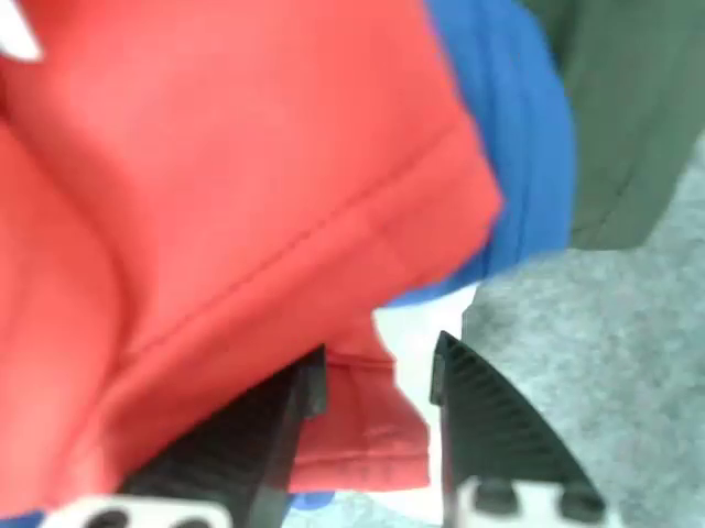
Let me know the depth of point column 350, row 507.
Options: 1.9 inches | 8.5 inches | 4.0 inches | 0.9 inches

8.5 inches

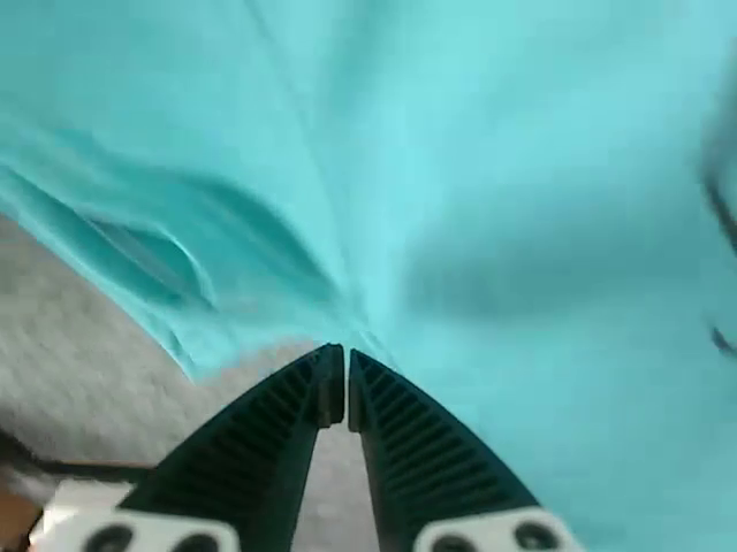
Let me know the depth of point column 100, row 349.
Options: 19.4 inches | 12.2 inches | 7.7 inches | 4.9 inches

7.7 inches

